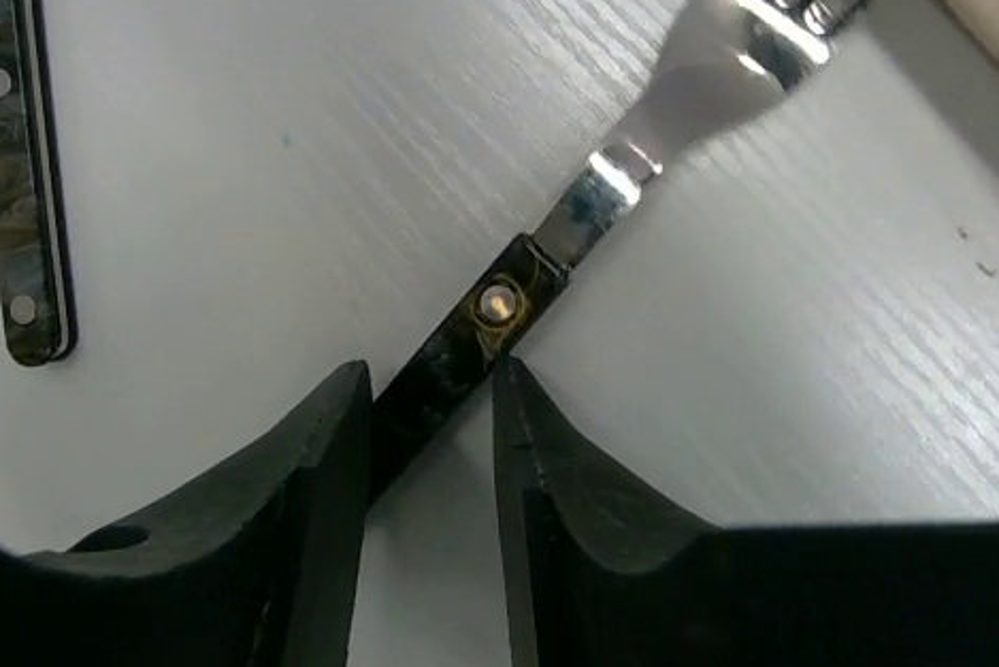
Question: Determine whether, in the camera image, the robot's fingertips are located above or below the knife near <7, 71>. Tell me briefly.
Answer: In the camera image, the robot's fingertips are below the knife near <7, 71>.

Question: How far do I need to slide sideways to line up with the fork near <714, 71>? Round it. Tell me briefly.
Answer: 5 centimeters right or so.

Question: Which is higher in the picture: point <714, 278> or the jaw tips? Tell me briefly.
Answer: Point <714, 278> is higher in the picture.

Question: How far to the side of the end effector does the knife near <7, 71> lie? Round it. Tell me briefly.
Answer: I'd say 8 centimeters left.

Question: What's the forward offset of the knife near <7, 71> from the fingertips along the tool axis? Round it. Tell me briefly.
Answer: 5 centimeters ahead.

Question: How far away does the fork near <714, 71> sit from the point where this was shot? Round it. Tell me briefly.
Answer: It's 14 centimeters away.

